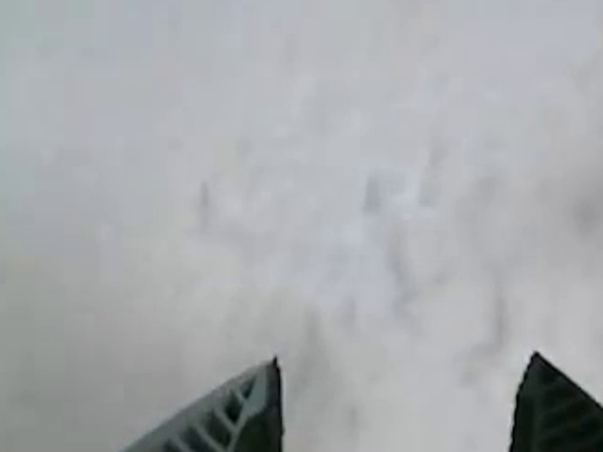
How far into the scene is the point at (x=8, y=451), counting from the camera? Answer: Roughly 223 mm.
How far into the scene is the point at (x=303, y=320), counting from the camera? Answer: Roughly 225 mm.
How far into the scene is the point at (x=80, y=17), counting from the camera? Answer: Roughly 299 mm.
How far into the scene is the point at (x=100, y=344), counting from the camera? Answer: Roughly 234 mm.
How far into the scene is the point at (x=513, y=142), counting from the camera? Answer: Roughly 239 mm.
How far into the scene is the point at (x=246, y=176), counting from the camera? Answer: Roughly 252 mm.
